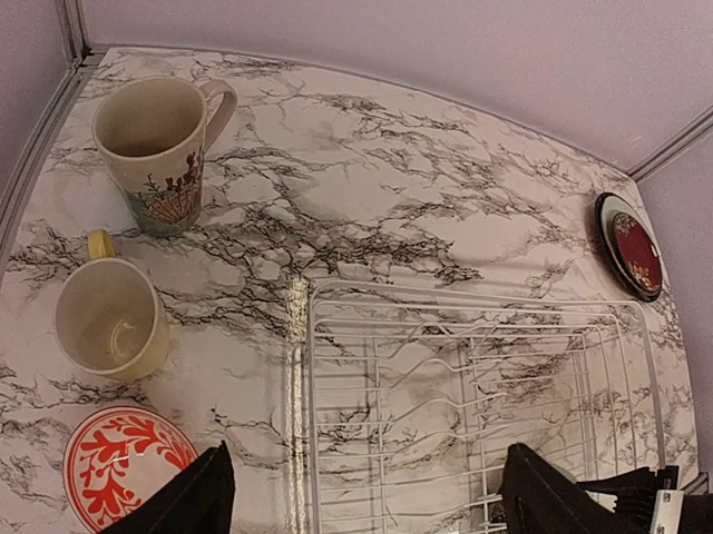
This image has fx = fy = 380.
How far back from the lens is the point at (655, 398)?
491 millimeters or so.

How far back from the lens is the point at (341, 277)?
388 millimeters or so.

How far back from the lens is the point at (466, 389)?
385 millimeters or so.

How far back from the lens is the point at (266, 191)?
399 millimeters or so.

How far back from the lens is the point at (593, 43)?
460 millimeters or so.

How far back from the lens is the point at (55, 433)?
237 millimeters or so.

